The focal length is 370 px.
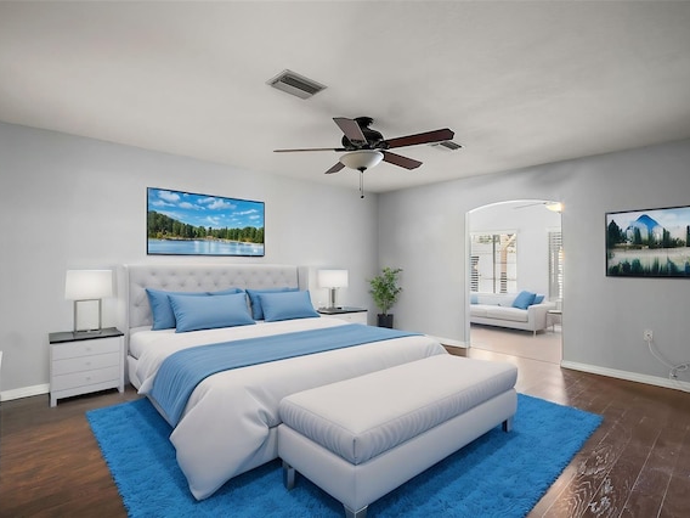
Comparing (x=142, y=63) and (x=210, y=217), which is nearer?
(x=142, y=63)

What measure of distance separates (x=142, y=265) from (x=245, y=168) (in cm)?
189

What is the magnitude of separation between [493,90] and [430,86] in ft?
1.64

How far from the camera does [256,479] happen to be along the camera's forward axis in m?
2.22

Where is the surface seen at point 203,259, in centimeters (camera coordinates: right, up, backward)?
(-181, -1, -467)

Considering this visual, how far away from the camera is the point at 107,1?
1846 millimetres

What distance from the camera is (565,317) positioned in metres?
4.84

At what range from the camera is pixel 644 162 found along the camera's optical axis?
4.28m

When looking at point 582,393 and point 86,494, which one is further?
point 582,393

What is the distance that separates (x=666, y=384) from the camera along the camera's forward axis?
4.09m

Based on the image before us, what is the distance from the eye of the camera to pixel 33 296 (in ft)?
11.5

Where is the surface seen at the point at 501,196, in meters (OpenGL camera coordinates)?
(2.23, 0.90, -5.42)

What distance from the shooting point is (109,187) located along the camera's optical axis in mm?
3942

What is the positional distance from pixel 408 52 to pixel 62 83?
2502 millimetres

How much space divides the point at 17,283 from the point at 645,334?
21.4ft

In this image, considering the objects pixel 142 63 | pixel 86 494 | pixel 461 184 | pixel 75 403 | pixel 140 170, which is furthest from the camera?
pixel 461 184

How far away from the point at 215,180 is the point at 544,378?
466cm

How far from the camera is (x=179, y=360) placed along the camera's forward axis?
2.67m

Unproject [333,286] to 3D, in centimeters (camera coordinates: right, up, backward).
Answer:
(-18, -41, -561)

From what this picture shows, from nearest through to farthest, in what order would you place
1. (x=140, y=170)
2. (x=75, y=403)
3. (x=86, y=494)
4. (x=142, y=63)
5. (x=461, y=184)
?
(x=86, y=494) → (x=142, y=63) → (x=75, y=403) → (x=140, y=170) → (x=461, y=184)

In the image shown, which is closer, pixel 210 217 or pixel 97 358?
pixel 97 358

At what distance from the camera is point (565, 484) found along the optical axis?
2253 millimetres

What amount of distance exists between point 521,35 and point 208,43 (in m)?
1.85
